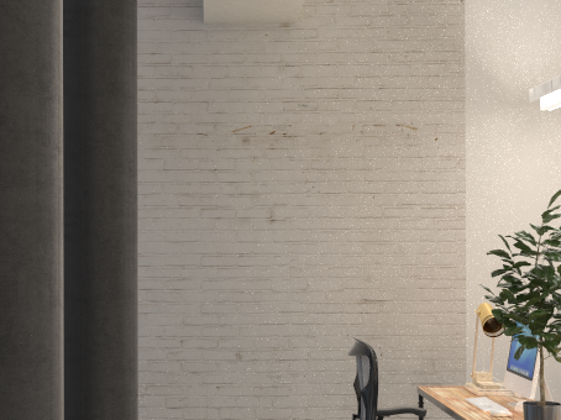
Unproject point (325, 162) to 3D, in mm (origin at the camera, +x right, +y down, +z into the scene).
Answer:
(284, -303, 7078)

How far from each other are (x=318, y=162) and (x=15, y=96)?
460cm

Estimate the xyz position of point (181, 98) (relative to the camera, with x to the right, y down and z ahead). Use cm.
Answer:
(-64, -72, 702)

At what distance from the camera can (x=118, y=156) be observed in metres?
5.63

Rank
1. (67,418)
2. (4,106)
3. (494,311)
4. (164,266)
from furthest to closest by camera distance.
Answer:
(164,266) → (67,418) → (494,311) → (4,106)

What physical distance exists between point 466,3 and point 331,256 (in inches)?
72.1

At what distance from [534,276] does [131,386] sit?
2.16m

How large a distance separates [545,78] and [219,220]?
227 cm

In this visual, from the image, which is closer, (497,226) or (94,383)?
(94,383)

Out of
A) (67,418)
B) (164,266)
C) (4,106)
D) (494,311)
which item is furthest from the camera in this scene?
(164,266)

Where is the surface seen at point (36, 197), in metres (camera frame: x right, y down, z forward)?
(-0.59, -0.03, 2.60)

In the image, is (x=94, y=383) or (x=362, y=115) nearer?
(x=94, y=383)

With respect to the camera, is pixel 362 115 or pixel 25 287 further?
pixel 362 115

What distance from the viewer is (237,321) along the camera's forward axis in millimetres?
7009

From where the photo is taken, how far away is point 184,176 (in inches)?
276

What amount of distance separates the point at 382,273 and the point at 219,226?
108cm

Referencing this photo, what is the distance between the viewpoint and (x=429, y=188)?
7116mm

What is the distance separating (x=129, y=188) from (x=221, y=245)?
1.42 metres

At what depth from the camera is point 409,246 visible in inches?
279

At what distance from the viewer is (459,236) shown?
7120 mm

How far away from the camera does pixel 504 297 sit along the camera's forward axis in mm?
4905

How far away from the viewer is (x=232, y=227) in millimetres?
7023

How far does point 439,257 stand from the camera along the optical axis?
711 cm
